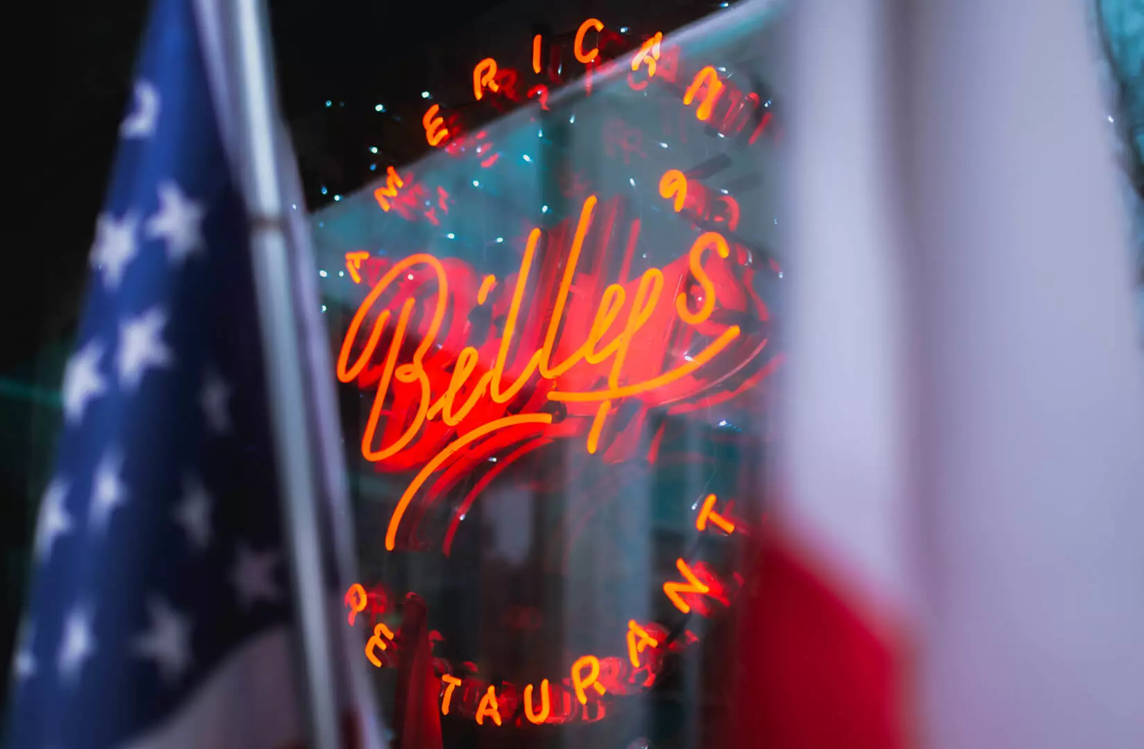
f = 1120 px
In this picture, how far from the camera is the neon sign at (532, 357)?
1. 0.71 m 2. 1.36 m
2. 1.36 m
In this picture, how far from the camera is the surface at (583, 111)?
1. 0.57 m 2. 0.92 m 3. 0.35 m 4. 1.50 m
4. 1.50 m
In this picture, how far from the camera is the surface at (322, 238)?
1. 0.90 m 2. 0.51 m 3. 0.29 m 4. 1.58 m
4. 1.58 m
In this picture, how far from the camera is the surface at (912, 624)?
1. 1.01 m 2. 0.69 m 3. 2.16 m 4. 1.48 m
2. 0.69 m
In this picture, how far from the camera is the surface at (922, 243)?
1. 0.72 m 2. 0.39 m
1. 0.72 m
